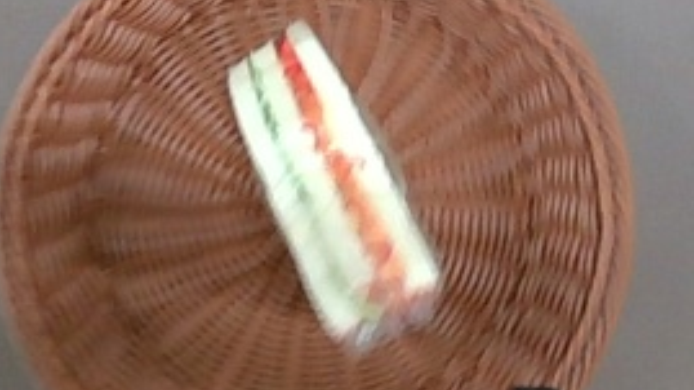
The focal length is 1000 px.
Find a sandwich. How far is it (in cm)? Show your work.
Location: (331, 182)
Edges: (275, 212), (385, 160)
Size in the image = √((385 − 275)² + (212 − 160)²) = 122 px
Actual size ≈ 5.1 cm
Depth = focal length × actual size / size in the image = 1000 × 5.1 / 122 = 41.8 cm
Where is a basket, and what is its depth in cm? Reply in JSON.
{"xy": [109, 275], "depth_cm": 50.0}
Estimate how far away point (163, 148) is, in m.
0.495
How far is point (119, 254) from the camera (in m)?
0.500
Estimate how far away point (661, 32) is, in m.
0.508
